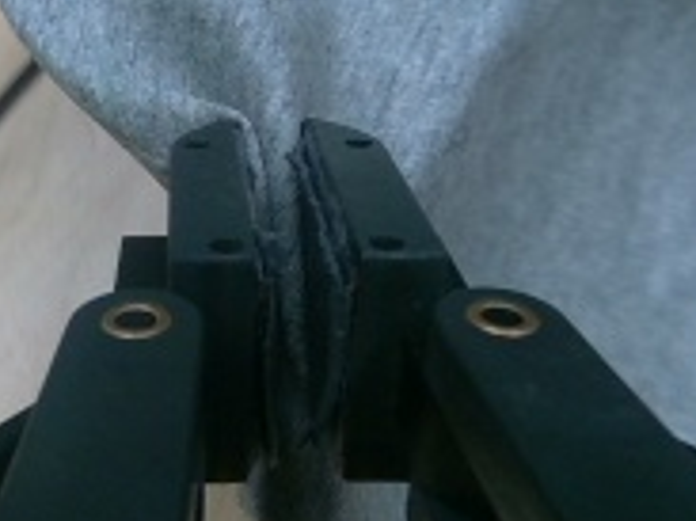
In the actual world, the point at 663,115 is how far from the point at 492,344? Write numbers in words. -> Six inches.
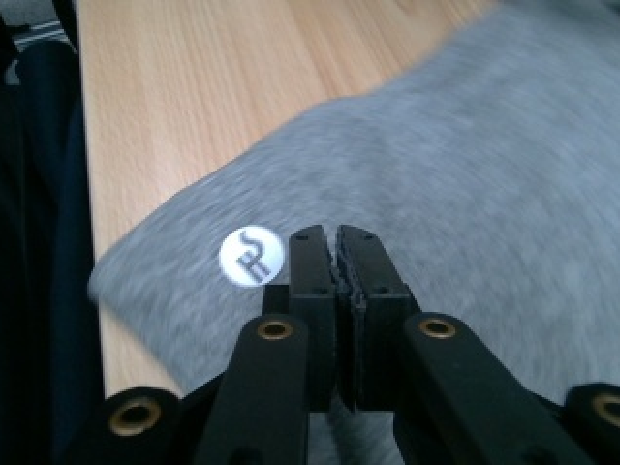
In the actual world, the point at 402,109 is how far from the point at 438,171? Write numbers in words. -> One inch.
